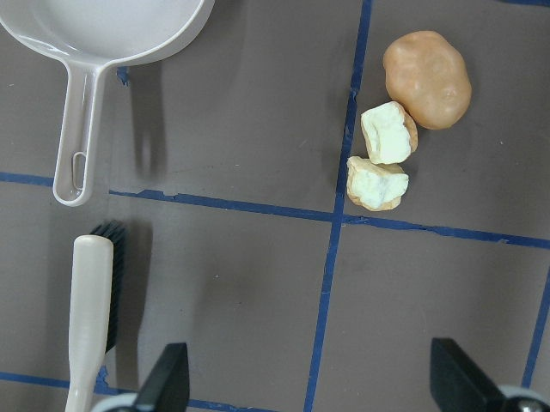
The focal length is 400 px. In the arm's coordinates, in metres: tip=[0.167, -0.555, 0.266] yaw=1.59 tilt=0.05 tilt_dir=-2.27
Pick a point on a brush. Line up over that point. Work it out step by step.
Brush: pixel (98, 251)
Going straight down, the gripper lands at: (299, 239)
Error right in the image: about -0.197 m
Error up in the image: about 0.000 m
Image right, in the arm's axes = (cos(yaw), sin(yaw)) = (cos(1.59), sin(1.59)) = (-0.019, 1.000)
Image up, in the arm's axes = (-sin(yaw), cos(yaw)) = (-1.000, -0.019)
Move = error right * image right + error up * image up = -0.197 * (-0.019, 1.000) + 0.000 * (-1.000, -0.019) = (0.004, -0.197) m
Target = tip + move = (0.167, -0.555) + (0.004, -0.197) = (0.171, -0.752) m
Length of the move = sqrt(0.004^2 + (-0.197)^2) = 0.197 m
Lined up to begin with (within 0.02 m)? 0.197 >= 0.02, so no
